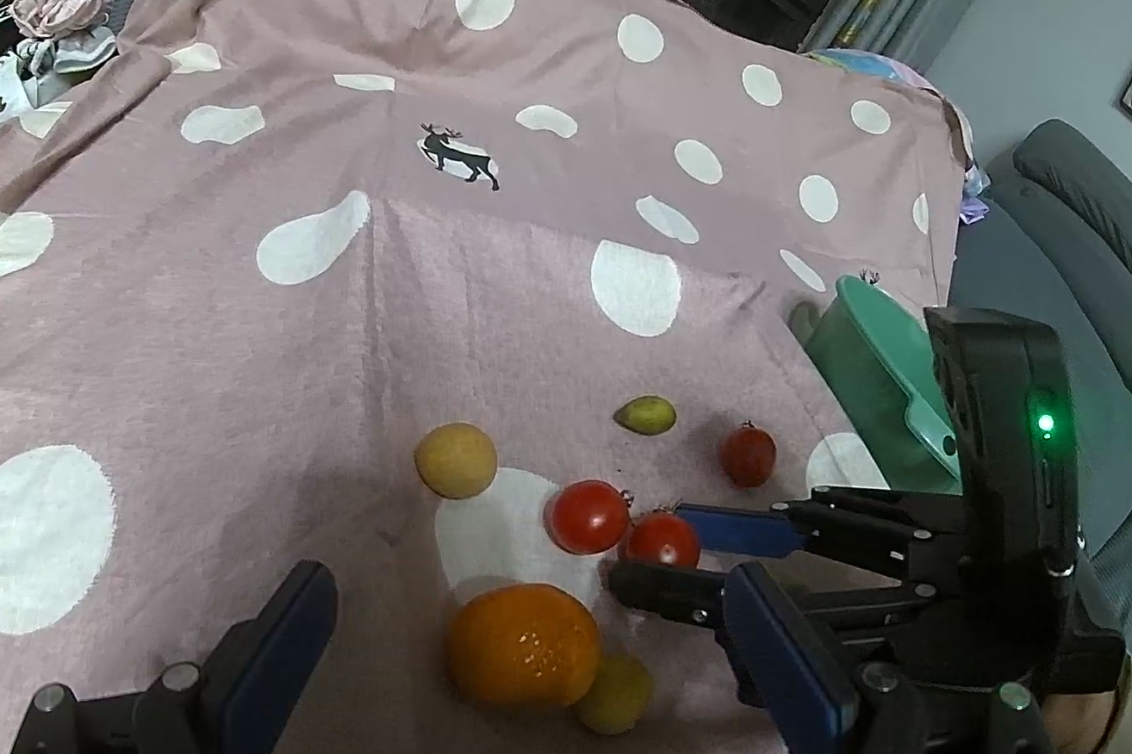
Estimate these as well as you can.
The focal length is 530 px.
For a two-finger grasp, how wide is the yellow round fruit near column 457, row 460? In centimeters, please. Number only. 2.9
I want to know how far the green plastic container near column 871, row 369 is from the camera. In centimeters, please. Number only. 27.6
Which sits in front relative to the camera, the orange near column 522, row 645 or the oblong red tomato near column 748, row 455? orange
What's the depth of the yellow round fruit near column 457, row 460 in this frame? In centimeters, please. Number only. 18.2
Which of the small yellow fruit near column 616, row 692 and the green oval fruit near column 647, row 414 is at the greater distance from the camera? green oval fruit
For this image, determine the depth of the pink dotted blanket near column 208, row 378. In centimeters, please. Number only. 17.9
